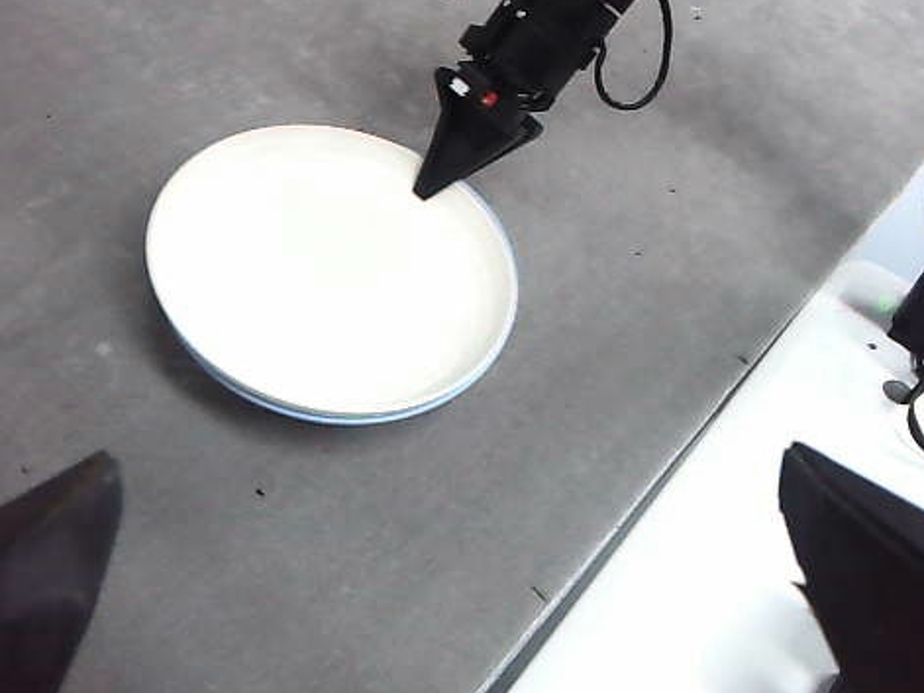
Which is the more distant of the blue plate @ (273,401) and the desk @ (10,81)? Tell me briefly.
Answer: As for the blue plate @ (273,401) and the desk @ (10,81), the farther away is the desk.
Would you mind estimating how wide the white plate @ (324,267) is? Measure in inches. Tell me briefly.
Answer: In reality, the white plate @ (324,267) is 8.7 inches wide.
